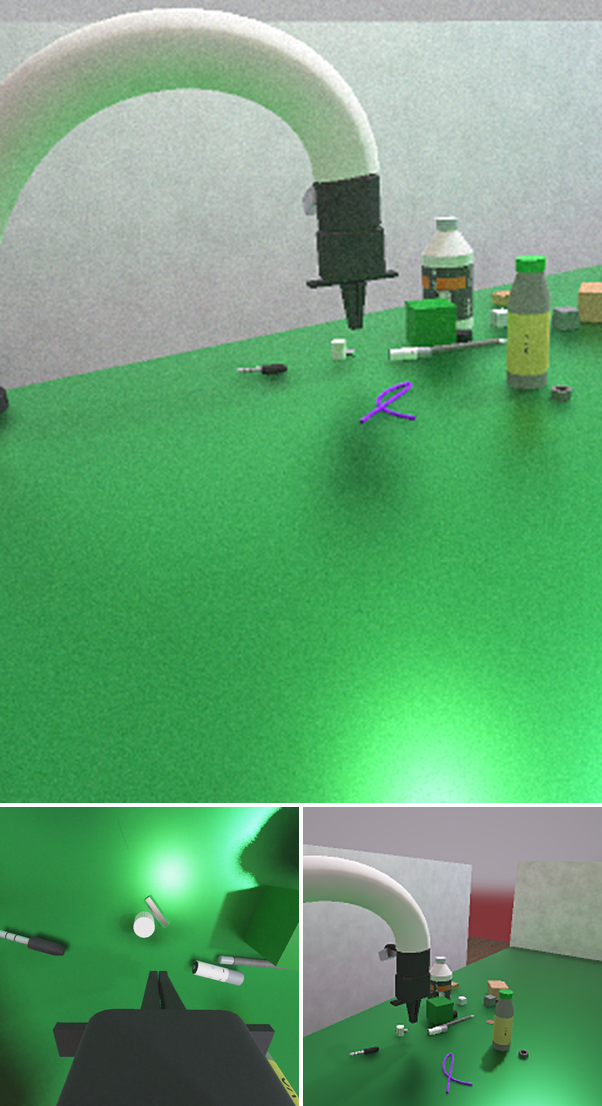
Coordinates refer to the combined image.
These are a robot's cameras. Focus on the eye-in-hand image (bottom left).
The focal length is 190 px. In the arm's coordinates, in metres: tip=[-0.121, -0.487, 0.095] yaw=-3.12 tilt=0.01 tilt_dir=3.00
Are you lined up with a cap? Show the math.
Cap: pixel (144, 924)
Where the gripper would land: (155, 955)
Gap right in the image ≈ -0.011 m
Gap up in the image ≈ 0.037 m
Image right, in the arm's axes = (cos(yaw), sin(yaw)) = (cos(-3.12), sin(-3.12)) = (-1.000, -0.022)
Image up, in the arm's axes = (-sin(yaw), cos(yaw)) = (0.022, -1.000)
Move = gap right × image right + gap up × image up = -0.011 × (-1.000, -0.022) + 0.037 × (0.022, -1.000) = (0.012, -0.037) m
Target = tip + move = (-0.121, -0.487) + (0.012, -0.037) = (-0.109, -0.524) m
Length of the move = √(0.012² + (-0.037)²) = 0.039 m
Lined up (within 0.02 m)? 0.039 ≥ 0.02, so no
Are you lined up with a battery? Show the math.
Battery: pixel (217, 973)
Where the gripper would land: (155, 955)
Gap right in the image ≈ 0.061 m
Gap up in the image ≈ -0.012 m
Image right, in the arm's axes = (cos(yaw), sin(yaw)) = (cos(-3.12), sin(-3.12)) = (-1.000, -0.022)
Image up, in the arm's axes = (-sin(yaw), cos(yaw)) = (0.022, -1.000)
Move = gap right × image right + gap up × image up = 0.061 × (-1.000, -0.022) + (-0.012) × (0.022, -1.000) = (-0.061, 0.011) m
Target = tip + move = (-0.121, -0.487) + (-0.061, 0.011) = (-0.182, -0.476) m
Length of the move = √((-0.061)² + 0.011²) = 0.062 m
Lined up (within 0.02 m)? 0.062 ≥ 0.02, so no
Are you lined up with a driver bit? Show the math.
Driver bit: pixel (156, 911)
Where the gripper would land: (155, 955)
Gap right in the image ≈ -0.001 m
Gap up in the image ≈ 0.045 m
Image right, in the arm's axes = (cos(yaw), sin(yaw)) = (cos(-3.12), sin(-3.12)) = (-1.000, -0.022)
Image up, in the arm's axes = (-sin(yaw), cos(yaw)) = (0.022, -1.000)
Move = gap right × image right + gap up × image up = -0.001 × (-1.000, -0.022) + 0.045 × (0.022, -1.000) = (0.002, -0.045) m
Target = tip + move = (-0.121, -0.487) + (0.002, -0.045) = (-0.119, -0.532) m
Length of the move = √(0.002² + (-0.045)²) = 0.045 m
Lined up (within 0.02 m)? 0.045 ≥ 0.02, so no
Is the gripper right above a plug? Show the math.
Plug: pixel (36, 943)
Where the gripper would land: (155, 955)
Gap right in the image ≈ -0.110 m
Gap up in the image ≈ 0.014 m
Image right, in the arm's axes = (cos(yaw), sin(yaw)) = (cos(-3.12), sin(-3.12)) = (-1.000, -0.022)
Image up, in the arm's axes = (-sin(yaw), cos(yaw)) = (0.022, -1.000)
Move = gap right × image right + gap up × image up = -0.110 × (-1.000, -0.022) + 0.014 × (0.022, -1.000) = (0.110, -0.012) m
Target = tip + move = (-0.121, -0.487) + (0.110, -0.012) = (-0.011, -0.499) m
Length of the move = √(0.110² + (-0.012)²) = 0.111 m
Lined up (within 0.02 m)? 0.111 ≥ 0.02, so no
